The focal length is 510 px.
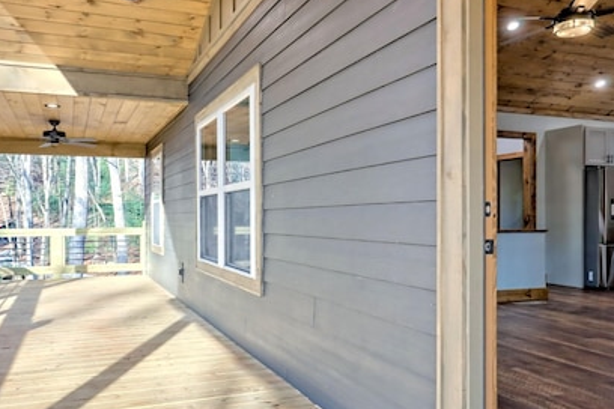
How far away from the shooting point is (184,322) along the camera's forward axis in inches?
195

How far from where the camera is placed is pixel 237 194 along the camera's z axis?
4066mm

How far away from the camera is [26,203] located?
15.4 m

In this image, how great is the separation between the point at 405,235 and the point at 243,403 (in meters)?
1.40

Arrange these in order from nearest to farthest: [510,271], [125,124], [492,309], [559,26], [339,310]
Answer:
[492,309], [339,310], [559,26], [510,271], [125,124]

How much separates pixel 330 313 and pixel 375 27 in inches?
53.7

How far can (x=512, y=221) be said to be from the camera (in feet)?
26.2

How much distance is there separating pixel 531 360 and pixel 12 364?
359cm

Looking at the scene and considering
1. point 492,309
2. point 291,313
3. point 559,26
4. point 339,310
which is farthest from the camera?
point 559,26

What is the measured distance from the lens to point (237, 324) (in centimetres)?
405

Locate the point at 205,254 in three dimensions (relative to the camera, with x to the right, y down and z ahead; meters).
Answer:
(-1.01, 0.50, 5.01)

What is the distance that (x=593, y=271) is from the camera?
7075 mm

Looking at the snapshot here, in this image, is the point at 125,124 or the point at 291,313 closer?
the point at 291,313

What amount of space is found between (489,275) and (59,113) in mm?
6075

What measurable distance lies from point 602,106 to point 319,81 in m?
6.73

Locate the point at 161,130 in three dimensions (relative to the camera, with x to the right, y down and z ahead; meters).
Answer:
(-2.11, -1.07, 7.38)

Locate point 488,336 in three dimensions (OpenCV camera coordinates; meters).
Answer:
(0.61, 0.44, 1.73)

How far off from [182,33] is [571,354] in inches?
169

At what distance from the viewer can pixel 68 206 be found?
52.1ft

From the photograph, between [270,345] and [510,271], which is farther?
[510,271]

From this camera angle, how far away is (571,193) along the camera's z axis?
7296 mm

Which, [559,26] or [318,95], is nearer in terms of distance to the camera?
[318,95]

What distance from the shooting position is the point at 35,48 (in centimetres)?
484
